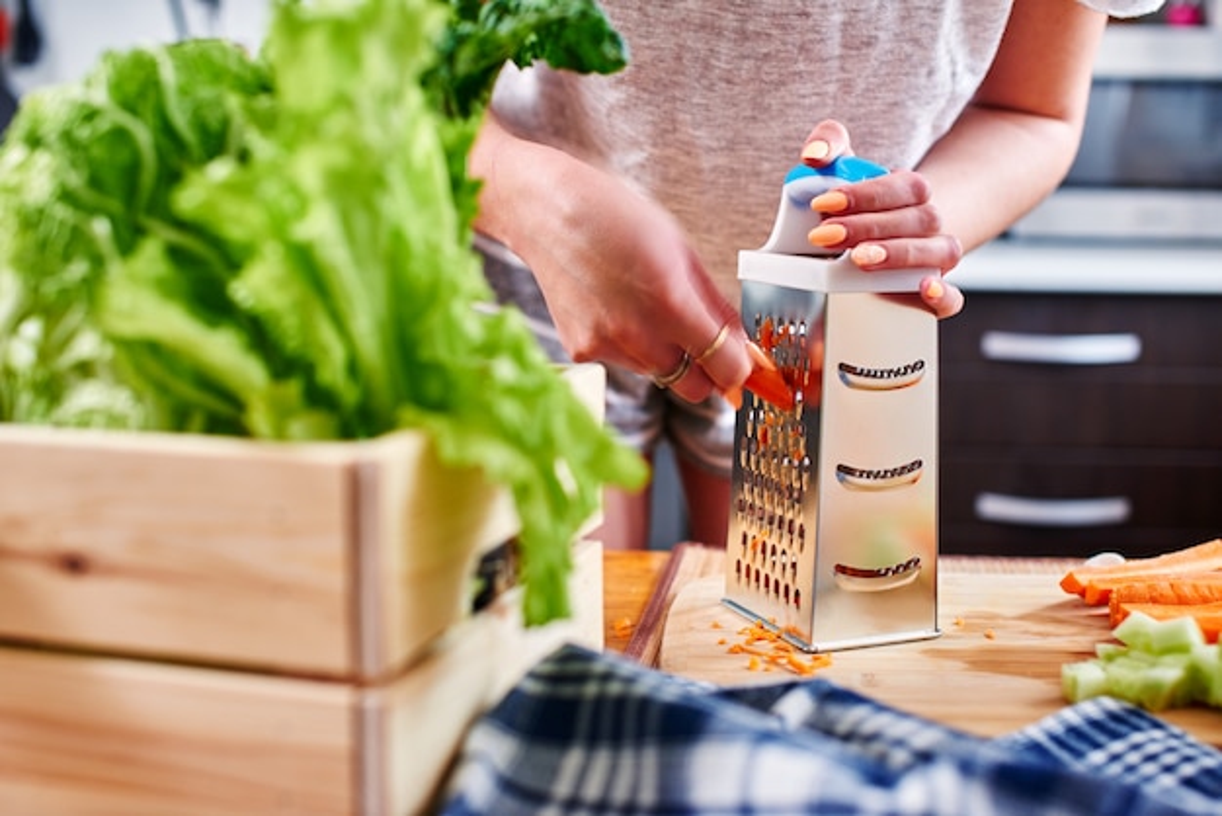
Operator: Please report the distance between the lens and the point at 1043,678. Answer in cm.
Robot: That's 94 cm.
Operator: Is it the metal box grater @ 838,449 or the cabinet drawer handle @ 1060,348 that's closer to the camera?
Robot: The metal box grater is nearer the lens.
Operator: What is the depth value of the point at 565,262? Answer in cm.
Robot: Depth: 101 cm.
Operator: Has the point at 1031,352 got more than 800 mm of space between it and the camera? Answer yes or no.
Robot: yes
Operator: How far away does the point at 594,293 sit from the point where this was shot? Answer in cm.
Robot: It's roughly 100 cm from the lens.
